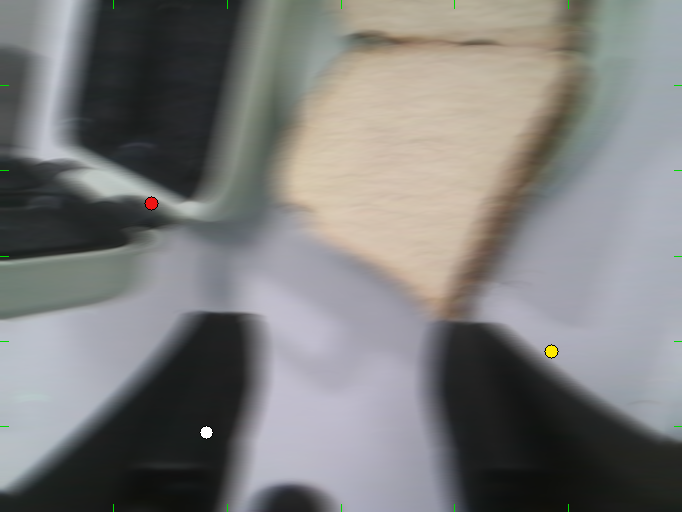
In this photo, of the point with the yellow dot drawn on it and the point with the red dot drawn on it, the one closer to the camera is the point with the yellow dot drawn on it.
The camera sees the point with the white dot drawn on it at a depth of 78 mm.
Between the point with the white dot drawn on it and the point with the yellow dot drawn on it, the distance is 175 mm.
